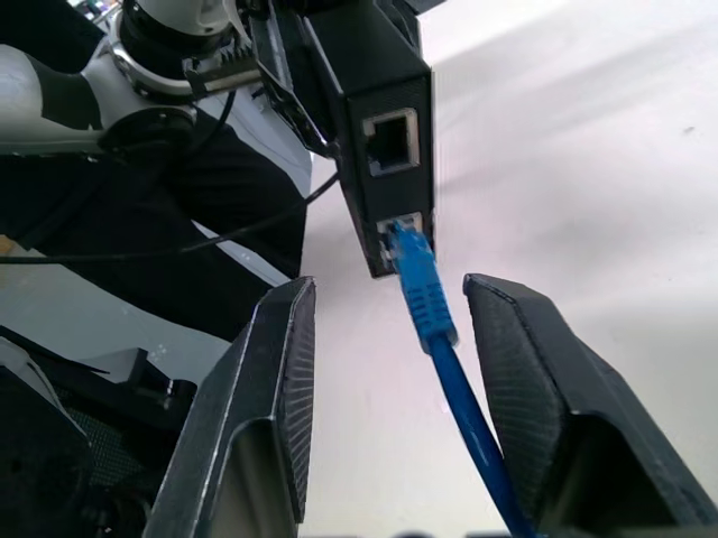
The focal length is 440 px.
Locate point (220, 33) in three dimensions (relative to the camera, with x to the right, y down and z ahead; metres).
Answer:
(-0.074, -0.132, 0.246)

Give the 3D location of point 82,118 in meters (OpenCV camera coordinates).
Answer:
(-0.167, -0.093, 0.272)

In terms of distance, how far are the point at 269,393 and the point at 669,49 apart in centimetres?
30.8

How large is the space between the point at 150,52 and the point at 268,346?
0.835 feet

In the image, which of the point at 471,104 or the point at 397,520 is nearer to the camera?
the point at 397,520

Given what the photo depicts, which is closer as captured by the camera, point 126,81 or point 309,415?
point 309,415

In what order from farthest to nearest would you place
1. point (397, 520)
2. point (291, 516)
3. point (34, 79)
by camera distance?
point (34, 79) → point (397, 520) → point (291, 516)

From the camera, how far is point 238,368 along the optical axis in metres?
0.066

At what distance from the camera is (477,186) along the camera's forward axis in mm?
270

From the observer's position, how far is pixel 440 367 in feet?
0.257

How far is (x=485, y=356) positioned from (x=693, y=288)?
0.419 ft

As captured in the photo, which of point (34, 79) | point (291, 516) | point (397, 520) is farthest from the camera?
point (34, 79)

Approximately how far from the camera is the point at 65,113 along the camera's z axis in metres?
0.266

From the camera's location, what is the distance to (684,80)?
9.19 inches

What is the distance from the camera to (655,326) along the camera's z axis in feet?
0.539

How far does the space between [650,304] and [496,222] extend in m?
0.090

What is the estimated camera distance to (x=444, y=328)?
0.081m

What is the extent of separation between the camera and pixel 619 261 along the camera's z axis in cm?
18.9

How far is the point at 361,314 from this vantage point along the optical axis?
0.829ft

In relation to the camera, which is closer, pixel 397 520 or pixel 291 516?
pixel 291 516

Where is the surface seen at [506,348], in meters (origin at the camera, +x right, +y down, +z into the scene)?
(0.027, 0.014, 0.076)

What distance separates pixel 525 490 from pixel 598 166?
210mm
